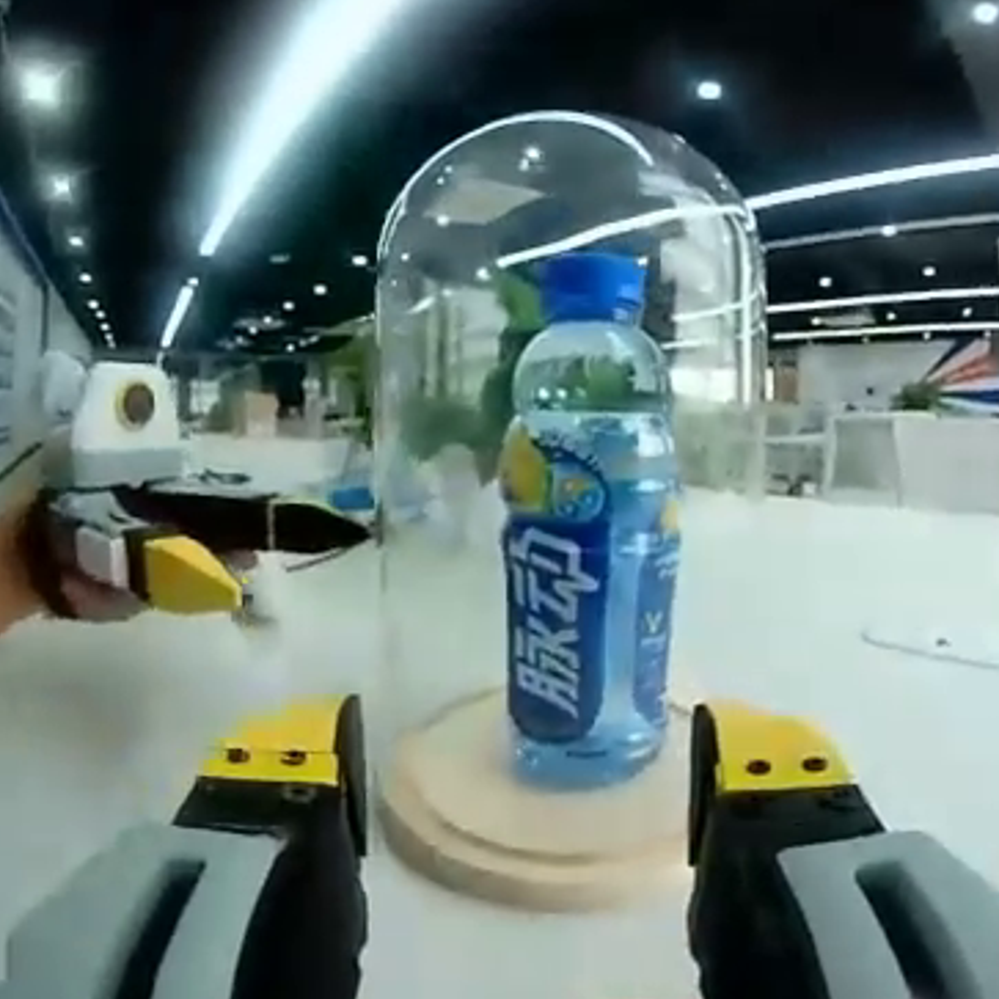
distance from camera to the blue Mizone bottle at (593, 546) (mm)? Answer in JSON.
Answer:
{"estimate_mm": 194}
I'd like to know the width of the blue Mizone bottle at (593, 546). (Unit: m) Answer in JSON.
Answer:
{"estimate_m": 0.062}
